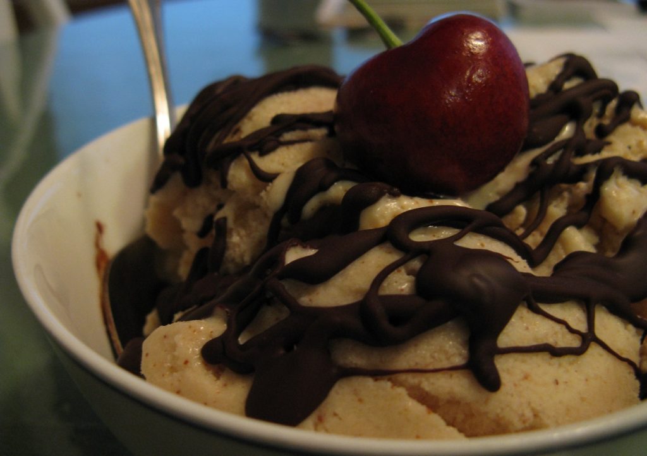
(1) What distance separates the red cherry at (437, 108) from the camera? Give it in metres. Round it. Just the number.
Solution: 0.11
